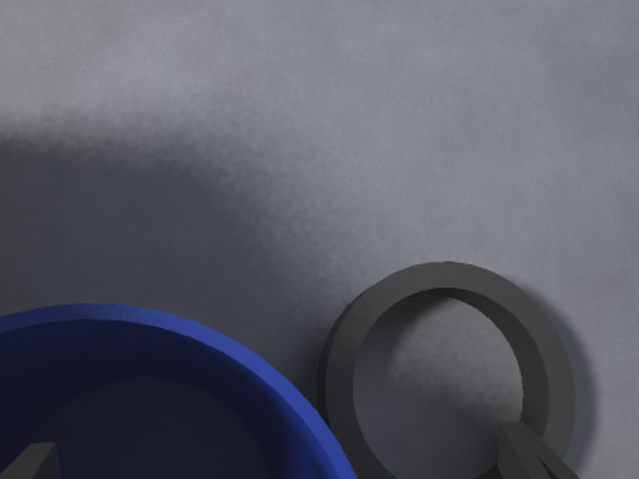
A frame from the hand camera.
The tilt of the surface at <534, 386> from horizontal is 90 deg.
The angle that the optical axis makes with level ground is 76 deg.
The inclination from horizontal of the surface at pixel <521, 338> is 89 deg.
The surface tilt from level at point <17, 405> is 79 deg.
